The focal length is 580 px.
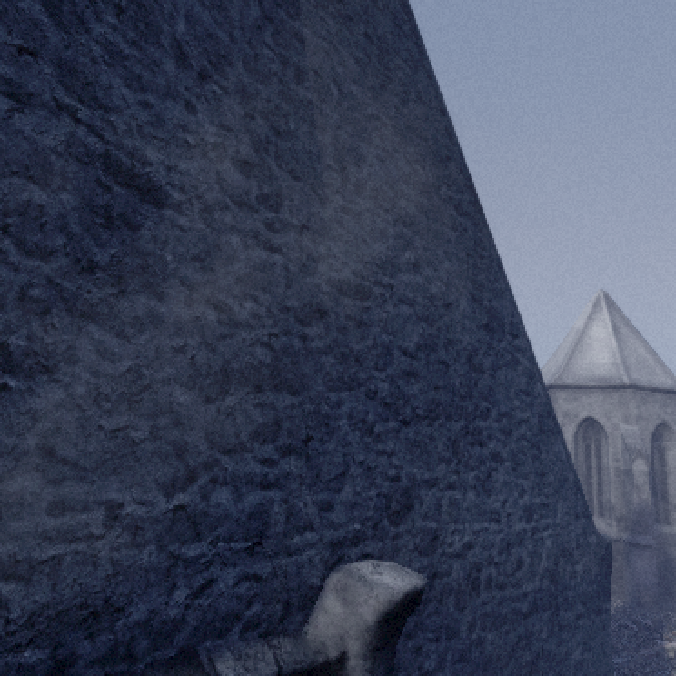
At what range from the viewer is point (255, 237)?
11.3 feet

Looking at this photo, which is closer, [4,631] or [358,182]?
[4,631]

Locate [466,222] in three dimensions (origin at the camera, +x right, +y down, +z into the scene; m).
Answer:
(1.27, -1.15, 5.54)

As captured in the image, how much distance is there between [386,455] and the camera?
436 cm

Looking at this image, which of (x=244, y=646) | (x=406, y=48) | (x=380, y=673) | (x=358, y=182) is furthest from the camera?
(x=406, y=48)

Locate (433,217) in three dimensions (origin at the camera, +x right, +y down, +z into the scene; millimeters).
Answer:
(863, -1101, 5069)

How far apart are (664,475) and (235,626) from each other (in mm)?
22872

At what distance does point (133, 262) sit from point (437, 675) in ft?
12.8

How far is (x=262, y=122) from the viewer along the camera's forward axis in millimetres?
3496

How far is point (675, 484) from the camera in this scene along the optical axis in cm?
2175

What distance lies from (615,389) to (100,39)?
22944mm

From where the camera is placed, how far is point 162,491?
116 inches

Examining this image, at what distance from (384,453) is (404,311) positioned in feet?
3.58

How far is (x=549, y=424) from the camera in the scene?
22.2 feet

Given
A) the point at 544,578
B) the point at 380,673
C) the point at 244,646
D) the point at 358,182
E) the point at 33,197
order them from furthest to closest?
the point at 544,578
the point at 358,182
the point at 380,673
the point at 244,646
the point at 33,197

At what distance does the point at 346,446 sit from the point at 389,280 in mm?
1301

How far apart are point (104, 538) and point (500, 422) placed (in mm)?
4072

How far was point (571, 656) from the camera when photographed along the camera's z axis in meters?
6.80

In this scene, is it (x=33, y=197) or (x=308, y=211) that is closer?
(x=33, y=197)

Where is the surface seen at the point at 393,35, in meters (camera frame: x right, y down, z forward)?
(0.49, -2.65, 4.73)

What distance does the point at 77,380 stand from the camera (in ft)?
8.37

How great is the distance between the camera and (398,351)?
455 centimetres

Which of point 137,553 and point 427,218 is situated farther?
point 427,218
